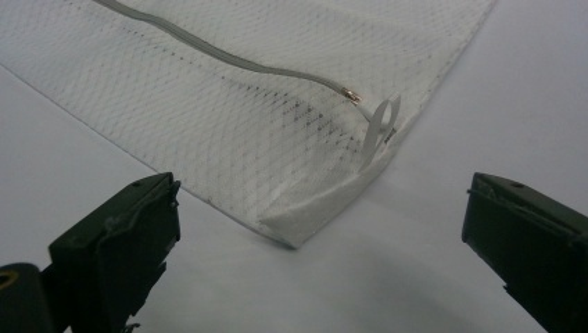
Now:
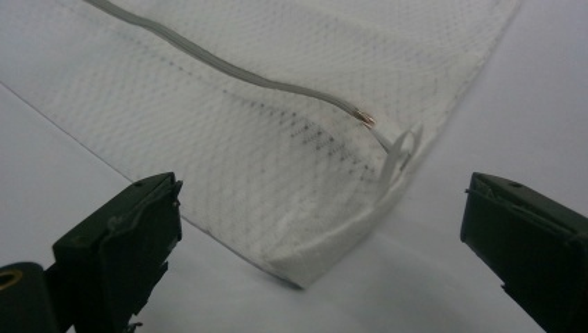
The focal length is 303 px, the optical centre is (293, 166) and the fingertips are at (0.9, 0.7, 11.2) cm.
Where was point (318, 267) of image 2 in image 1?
[308, 227]
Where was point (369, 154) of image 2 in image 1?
[355, 127]
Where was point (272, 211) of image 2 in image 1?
[267, 181]
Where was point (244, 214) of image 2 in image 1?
[242, 184]
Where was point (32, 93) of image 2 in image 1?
[45, 84]
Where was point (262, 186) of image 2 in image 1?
[258, 159]
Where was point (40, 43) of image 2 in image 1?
[51, 39]
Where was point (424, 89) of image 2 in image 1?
[408, 69]
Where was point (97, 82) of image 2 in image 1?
[105, 72]
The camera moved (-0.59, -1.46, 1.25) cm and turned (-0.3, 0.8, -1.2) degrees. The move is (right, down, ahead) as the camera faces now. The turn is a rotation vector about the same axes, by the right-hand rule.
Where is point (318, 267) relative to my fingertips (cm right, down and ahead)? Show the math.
Same point in image 1: (308, 227)
Lens distortion: small
Without the rotation = (308, 227) rotated by (0.3, -0.8, 1.2) degrees = (302, 226)
Disparity in y = 226 − 267 = -41 px
Pixels from centre = 226 − 166 = 60 px
Depth = (focal length × move down − pixels from centre × move ahead) / disparity = (303 × (-1.46) − 60 × 1.25) / (-41) = (-442.38 − 75) / (-41) = -517.38 / (-41) = 12.6 cm
Right of the camera = (x − centre x) × depth / focal length = (318 − 293) × 12.6 / 303 = 1.0 cm
Down from the camera = (y − centre y) × depth / focal length = (267 − 166) × 12.6 / 303 = 4.2 cm
Offset = (right, down, depth) − fingertips = (1.0, 4.2, 12.6) − (0.9, 0.7, 11.2) = (0.1, 3.5, 1.4) cm
Between the fingers? no
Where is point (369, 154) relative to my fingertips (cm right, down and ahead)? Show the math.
Same point in image 1: (355, 127)
Lens distortion: small
Without the rotation = (355, 127) rotated by (0.3, -0.8, 1.2) degrees = (351, 127)
Disparity in y = 127 − 154 = -27 px
Pixels from centre = 127 − 166 = -39 px
Depth = (focal length × move down − pixels from centre × move ahead) / disparity = (303 × (-1.46) − (-39) × 1.25) / (-27) = (-442.38 − (-48.75)) / (-27) = -393.63 / (-27) = 14.6 cm
Right of the camera = (x − centre x) × depth / focal length = (369 − 293) × 14.6 / 303 = 3.7 cm
Down from the camera = (y − centre y) × depth / focal length = (154 − 166) × 14.6 / 303 = -0.6 cm
Offset = (right, down, depth) − fingertips = (3.7, -0.6, 14.6) − (0.9, 0.7, 11.2) = (2.8, -1.3, 3.4) cm
Between the fingers? no
